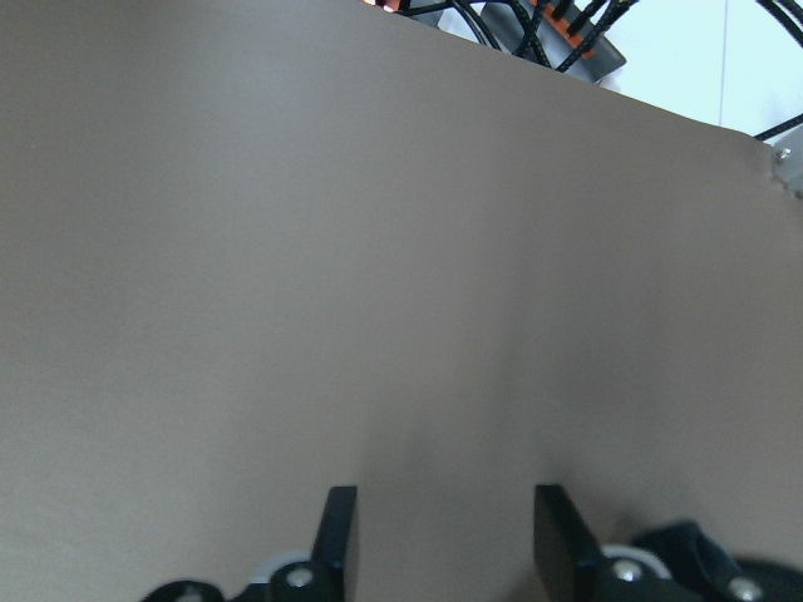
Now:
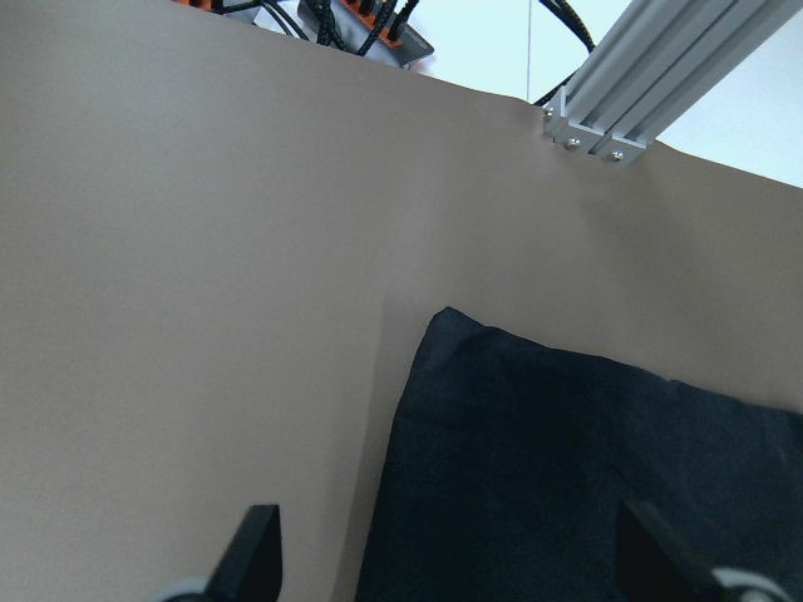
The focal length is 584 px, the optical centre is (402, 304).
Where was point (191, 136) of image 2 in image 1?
[388, 165]
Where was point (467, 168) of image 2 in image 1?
[685, 215]
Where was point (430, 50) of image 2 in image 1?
[622, 62]
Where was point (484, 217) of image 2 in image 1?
[704, 276]
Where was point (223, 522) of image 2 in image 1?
out of view
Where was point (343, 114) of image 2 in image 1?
[549, 145]
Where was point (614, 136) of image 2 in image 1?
out of view
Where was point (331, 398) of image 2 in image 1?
[533, 485]
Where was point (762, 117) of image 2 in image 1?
out of view
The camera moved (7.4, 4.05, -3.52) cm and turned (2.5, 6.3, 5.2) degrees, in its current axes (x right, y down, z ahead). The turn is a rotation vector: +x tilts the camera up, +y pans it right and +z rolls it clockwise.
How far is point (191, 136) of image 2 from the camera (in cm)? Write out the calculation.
Same point in image 1: (388, 165)
Lens distortion: small
With the camera's turn undone = (388, 165) rotated by (-2.5, -6.3, -5.2) degrees = (312, 195)
Parallax in x = 312 - 191 = 121 px
Pixels from centre = 312 - 402 = -90 px
Depth = (focal length * move right - pixels from centre * move ahead) / parallax = (584 * 7.4 - (-90) * (-3.52)) / 121 = (4321.6 - 316.8) / 121 = 4004.8 / 121 = 33.1 cm
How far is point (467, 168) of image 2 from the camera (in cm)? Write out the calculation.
Same point in image 1: (685, 215)
Lens distortion: small
With the camera's turn undone = (685, 215) rotated by (-2.5, -6.3, -5.2) degrees = (601, 223)
Parallax in x = 601 - 467 = 134 px
Pixels from centre = 601 - 402 = 199 px
Depth = (focal length * move right - pixels from centre * move ahead) / parallax = (584 * 7.4 - 199 * (-3.52)) / 134 = (4321.6 - (-700.48)) / 134 = 5022.08 / 134 = 37.5 cm
